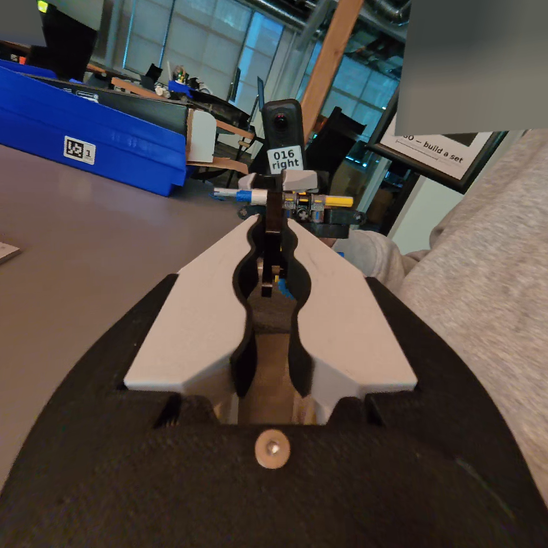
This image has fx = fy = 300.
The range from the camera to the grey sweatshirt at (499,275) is 0.23 m.
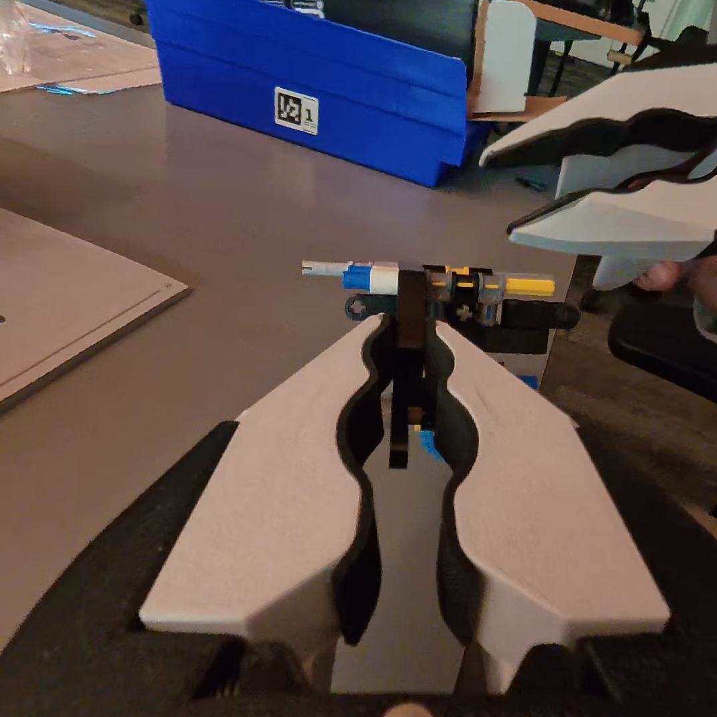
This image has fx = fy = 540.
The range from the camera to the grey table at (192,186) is 0.40 m.
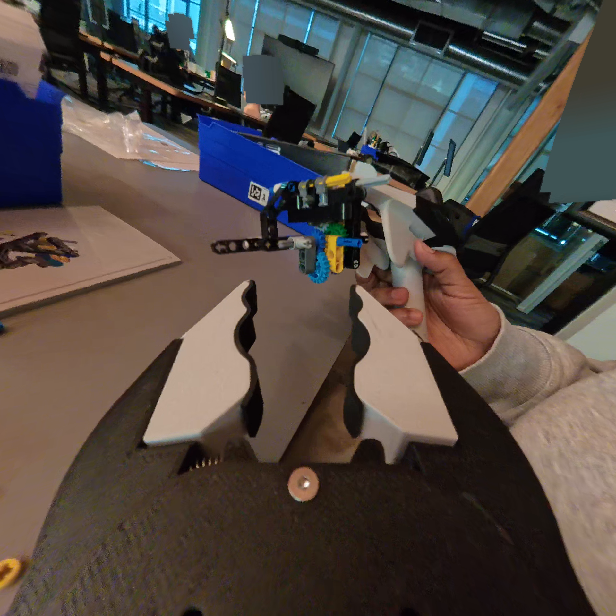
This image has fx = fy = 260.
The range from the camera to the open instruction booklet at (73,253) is 0.22 m.
